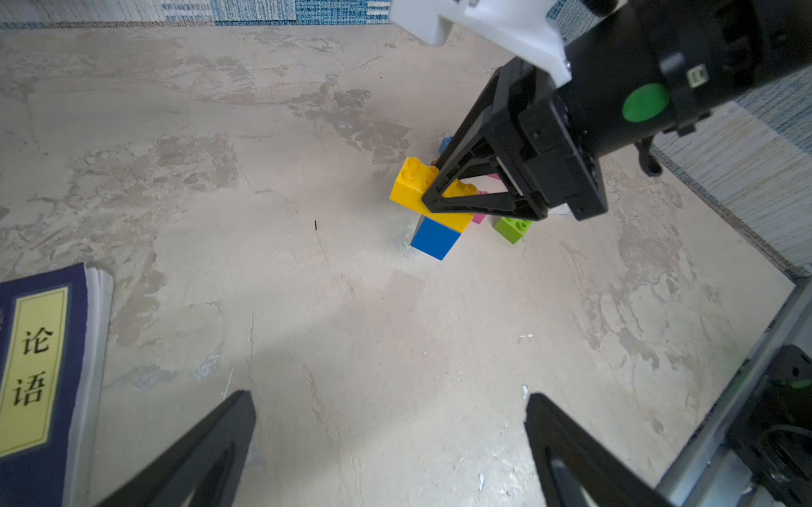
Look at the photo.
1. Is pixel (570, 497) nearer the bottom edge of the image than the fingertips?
yes
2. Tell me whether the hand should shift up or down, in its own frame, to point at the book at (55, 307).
down
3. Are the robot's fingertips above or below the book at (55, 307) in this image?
below
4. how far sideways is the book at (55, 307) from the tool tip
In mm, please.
left 226mm
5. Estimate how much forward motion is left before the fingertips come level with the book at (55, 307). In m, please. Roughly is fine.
0.09m
